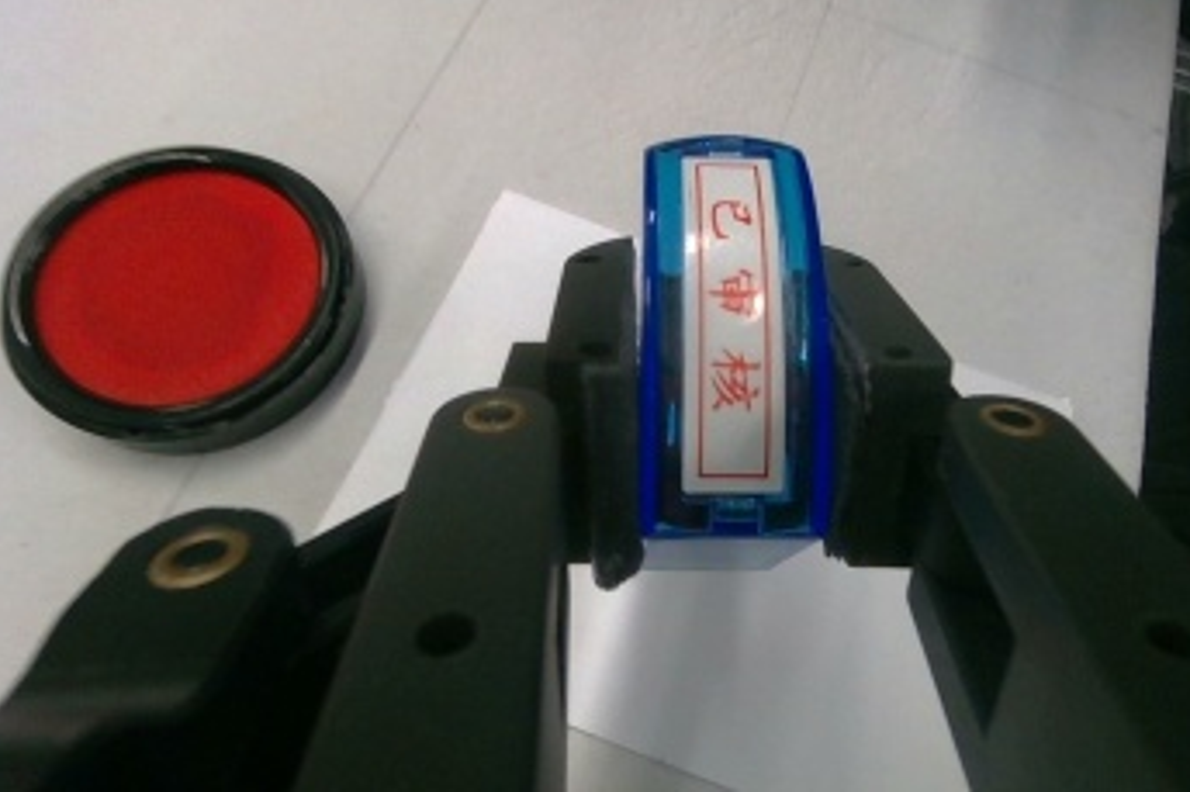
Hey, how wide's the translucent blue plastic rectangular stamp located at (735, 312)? 23 millimetres
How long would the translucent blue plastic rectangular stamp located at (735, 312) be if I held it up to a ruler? 58 millimetres
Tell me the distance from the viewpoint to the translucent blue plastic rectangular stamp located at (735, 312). 91 millimetres
